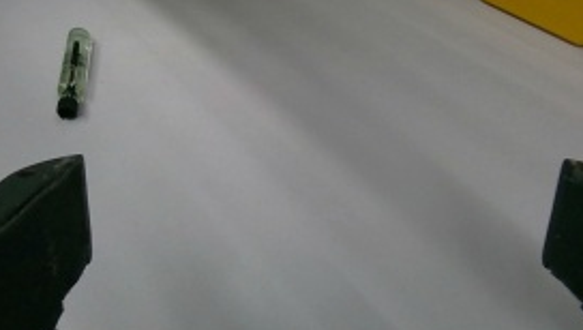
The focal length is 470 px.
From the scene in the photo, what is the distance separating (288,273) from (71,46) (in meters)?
0.146

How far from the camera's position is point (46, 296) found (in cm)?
7.3

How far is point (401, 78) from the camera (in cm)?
19.7

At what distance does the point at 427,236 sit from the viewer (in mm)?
154

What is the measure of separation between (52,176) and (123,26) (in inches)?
6.82

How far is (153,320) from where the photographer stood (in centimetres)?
14.0

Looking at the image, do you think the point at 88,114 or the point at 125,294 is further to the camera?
the point at 88,114

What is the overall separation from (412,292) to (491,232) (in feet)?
0.112

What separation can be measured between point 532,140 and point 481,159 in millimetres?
22

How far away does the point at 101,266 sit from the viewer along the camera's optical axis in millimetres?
151

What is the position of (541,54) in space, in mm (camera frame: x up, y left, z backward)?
(48, -108, -202)

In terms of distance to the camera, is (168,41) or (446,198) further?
(168,41)

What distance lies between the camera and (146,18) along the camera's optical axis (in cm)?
23.0

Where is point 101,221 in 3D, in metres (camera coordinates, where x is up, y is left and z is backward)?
(-0.020, 0.066, -0.160)

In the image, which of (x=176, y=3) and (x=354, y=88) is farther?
(x=176, y=3)

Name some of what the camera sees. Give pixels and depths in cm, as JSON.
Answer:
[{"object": "tube", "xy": [73, 71], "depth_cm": 19.8}]

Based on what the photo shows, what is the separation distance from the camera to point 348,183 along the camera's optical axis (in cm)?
16.7

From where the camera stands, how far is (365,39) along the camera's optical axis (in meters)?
0.213
